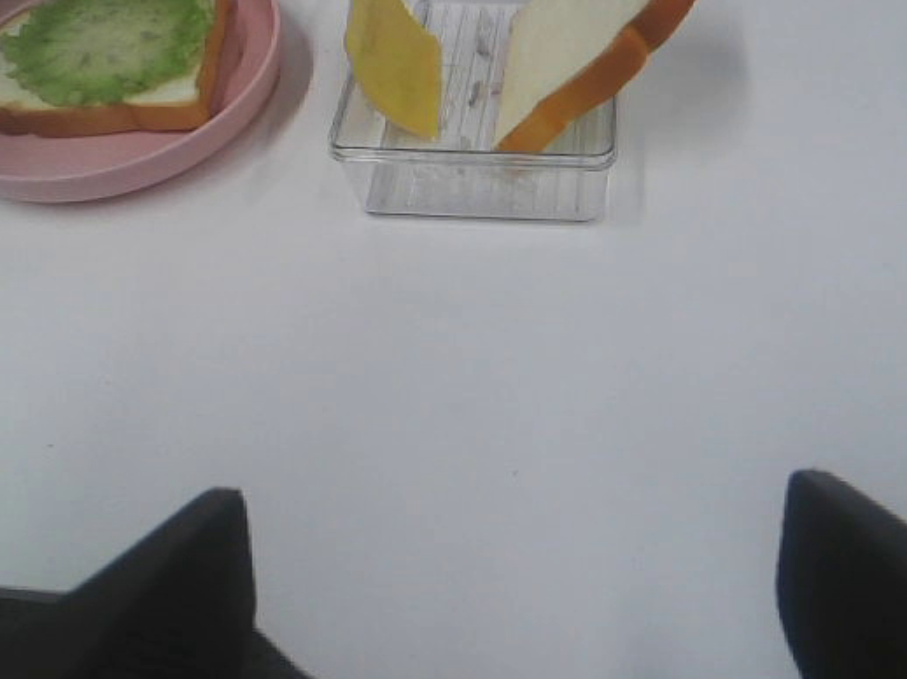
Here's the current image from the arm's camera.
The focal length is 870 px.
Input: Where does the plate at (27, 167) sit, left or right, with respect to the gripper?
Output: Left
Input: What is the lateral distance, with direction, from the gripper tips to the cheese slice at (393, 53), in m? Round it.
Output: 0.05 m to the left
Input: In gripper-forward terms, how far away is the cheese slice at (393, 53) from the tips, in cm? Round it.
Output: 38 cm
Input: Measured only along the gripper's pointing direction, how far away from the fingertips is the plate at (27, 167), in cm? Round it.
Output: 37 cm
